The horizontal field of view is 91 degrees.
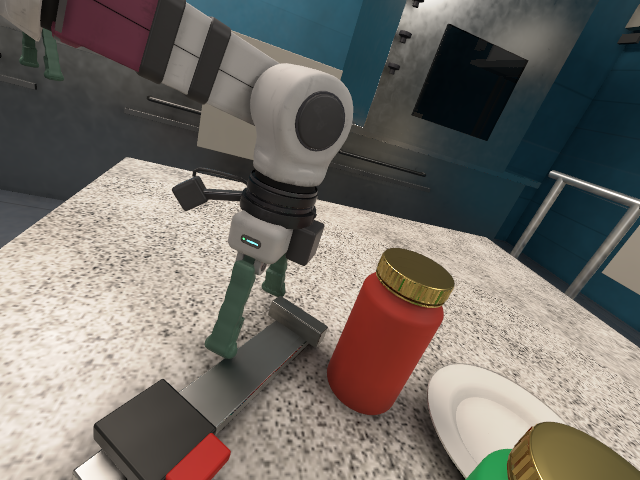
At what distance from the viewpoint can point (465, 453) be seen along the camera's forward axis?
279 mm

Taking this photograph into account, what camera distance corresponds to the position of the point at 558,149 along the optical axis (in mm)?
3683

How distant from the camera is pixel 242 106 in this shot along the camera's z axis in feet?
0.874

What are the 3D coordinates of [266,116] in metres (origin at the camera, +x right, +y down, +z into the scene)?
(-0.041, -0.094, 0.239)

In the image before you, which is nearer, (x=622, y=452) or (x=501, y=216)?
(x=622, y=452)

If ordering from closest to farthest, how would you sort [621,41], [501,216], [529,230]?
[529,230] < [501,216] < [621,41]

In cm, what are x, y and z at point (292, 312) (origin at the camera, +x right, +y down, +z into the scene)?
(-3.1, 8.2, 35.4)

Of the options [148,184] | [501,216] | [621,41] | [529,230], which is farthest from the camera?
[621,41]

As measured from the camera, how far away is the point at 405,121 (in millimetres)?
1984

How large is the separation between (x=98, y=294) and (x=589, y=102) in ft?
15.610

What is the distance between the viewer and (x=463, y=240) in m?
0.920

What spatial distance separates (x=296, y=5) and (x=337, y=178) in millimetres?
1571

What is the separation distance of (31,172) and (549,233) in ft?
15.442

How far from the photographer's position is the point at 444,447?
0.904 feet

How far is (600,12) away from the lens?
9.972 ft

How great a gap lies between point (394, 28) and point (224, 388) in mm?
2052

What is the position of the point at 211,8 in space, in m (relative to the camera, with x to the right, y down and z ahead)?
(-0.850, -1.813, 2.462)

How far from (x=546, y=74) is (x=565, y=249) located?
7.344 feet

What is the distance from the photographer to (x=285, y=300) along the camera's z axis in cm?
36.9

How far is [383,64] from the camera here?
5.981ft

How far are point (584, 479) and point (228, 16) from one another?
314.4 centimetres

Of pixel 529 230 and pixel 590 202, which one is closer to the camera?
pixel 529 230

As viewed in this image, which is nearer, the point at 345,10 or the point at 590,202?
the point at 345,10
